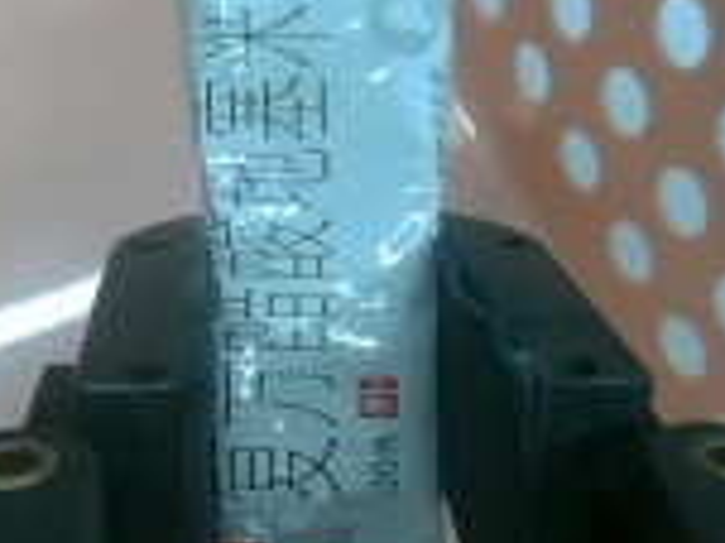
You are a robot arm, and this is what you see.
> Compute the depth of the spot at pixel (21, 112) in camera coordinates.
Depth: 166 mm.
> The spot at pixel (674, 511) — depth?
Close to 73 mm.
> Hey, which is nearer the camera, the spot at pixel (261, 136) or the spot at pixel (621, 45)?
Looks like the spot at pixel (261, 136).
> what depth is the spot at pixel (612, 511) at
Estimated at 82 mm.
> Which is further off, the spot at pixel (160, 93) or the spot at pixel (583, 415)?
Looks like the spot at pixel (160, 93).
> Give an estimate of the distance between the spot at pixel (261, 136) and the spot at pixel (621, 45).
Roughly 61 mm.
